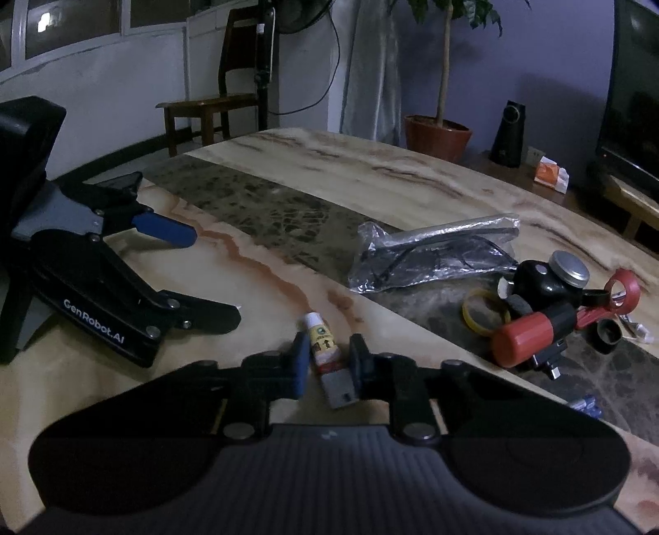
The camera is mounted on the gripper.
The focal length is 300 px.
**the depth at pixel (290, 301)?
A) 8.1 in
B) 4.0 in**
A

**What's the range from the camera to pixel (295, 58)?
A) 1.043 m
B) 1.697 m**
A

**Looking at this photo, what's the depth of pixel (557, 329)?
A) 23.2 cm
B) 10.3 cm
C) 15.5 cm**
C

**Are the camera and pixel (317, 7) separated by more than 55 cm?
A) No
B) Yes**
B

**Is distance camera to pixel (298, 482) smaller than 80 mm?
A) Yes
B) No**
A

